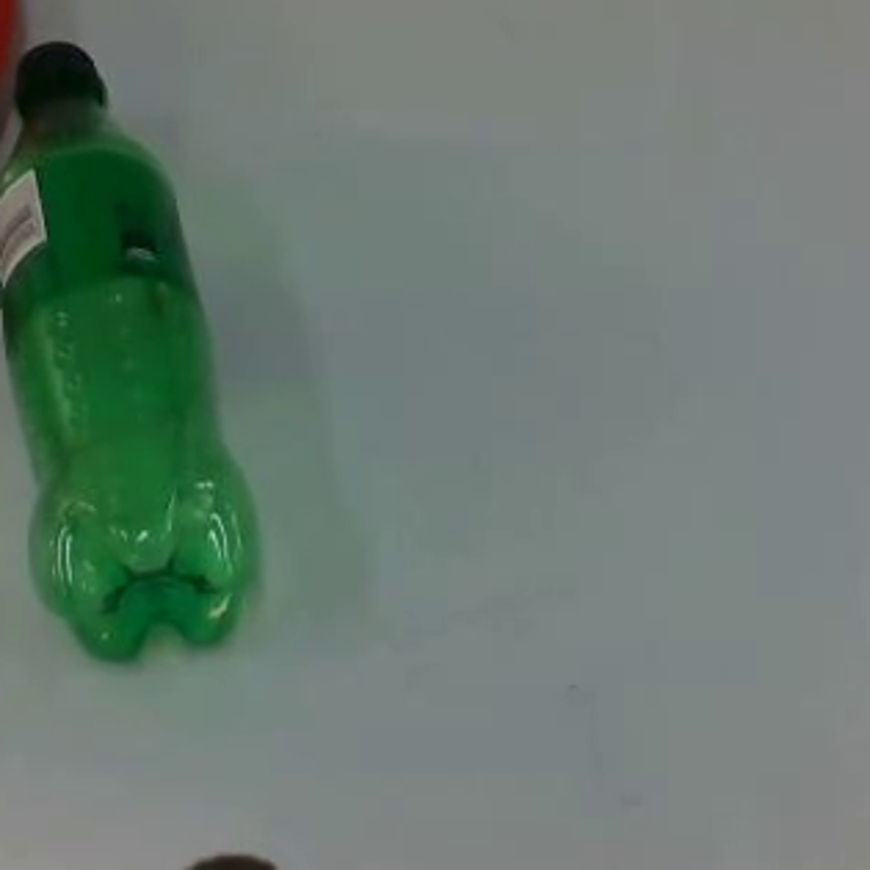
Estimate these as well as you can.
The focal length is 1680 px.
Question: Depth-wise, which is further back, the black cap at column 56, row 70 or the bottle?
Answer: The black cap

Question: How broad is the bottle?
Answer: About 0.058 m

